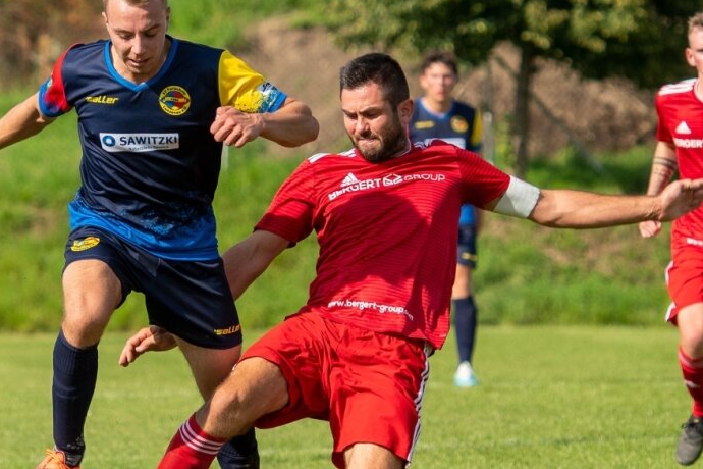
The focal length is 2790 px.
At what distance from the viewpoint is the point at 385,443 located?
9872 millimetres

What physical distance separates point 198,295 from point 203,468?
4.08 feet

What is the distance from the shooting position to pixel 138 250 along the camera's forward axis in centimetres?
1133

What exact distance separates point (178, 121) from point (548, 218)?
5.18ft

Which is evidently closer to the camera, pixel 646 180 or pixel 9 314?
pixel 9 314

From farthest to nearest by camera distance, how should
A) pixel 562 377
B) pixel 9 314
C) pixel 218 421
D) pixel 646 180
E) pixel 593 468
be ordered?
pixel 646 180
pixel 9 314
pixel 562 377
pixel 593 468
pixel 218 421

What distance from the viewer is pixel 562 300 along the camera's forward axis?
33.8m

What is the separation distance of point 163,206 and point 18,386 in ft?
40.1

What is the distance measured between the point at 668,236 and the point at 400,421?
2604 cm

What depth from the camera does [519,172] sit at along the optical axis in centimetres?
3823

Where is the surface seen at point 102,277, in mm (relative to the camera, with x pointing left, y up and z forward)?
(978, -170, 10949)

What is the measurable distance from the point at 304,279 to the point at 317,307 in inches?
946

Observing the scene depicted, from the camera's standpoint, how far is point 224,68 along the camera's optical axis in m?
11.5

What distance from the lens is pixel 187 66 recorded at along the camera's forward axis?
11.4 m

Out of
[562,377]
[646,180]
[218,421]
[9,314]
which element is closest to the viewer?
[218,421]

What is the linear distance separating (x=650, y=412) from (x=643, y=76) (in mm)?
17486

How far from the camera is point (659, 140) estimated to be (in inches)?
622

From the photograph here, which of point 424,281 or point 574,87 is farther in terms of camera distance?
point 574,87

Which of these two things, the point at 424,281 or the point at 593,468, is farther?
the point at 593,468

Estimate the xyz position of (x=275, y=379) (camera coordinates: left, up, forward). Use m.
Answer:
(0.28, -0.53, 10.23)

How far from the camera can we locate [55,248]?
35763 mm

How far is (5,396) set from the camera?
22.3m

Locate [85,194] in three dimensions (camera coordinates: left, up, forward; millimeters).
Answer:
(1131, 171, 11842)
